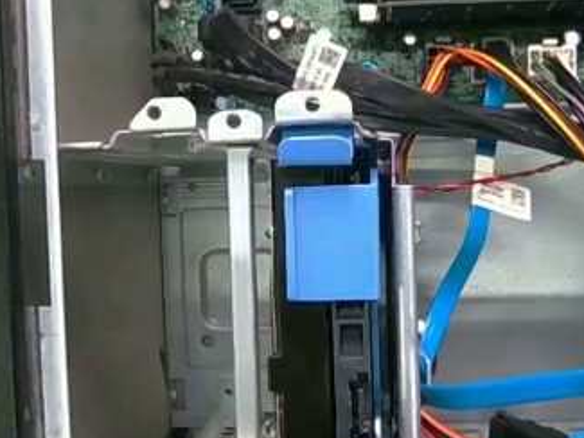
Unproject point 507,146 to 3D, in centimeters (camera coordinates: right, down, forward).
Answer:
(7.8, -2.6, 25.4)

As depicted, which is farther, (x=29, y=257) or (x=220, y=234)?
(x=220, y=234)

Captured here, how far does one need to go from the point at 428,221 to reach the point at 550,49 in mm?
91

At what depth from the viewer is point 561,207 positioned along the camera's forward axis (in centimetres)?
31.1

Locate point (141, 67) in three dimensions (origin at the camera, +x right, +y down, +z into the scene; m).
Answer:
(-0.058, -0.059, 0.278)

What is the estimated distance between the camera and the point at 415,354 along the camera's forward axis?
175mm

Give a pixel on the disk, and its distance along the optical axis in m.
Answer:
[331, 237], 0.162 m

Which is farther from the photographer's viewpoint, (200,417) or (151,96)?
(200,417)

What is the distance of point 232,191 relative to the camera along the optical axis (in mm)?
167

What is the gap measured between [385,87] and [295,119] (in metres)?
0.080

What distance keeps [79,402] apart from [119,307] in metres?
0.053

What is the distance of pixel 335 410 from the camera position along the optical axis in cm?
16.9

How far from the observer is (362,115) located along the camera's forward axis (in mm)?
242

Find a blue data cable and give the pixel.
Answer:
(568, 385)

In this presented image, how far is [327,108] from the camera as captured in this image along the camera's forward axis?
15.9cm

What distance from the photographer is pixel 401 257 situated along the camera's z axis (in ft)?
0.564

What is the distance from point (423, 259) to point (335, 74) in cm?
11.8

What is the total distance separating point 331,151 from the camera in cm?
15.8
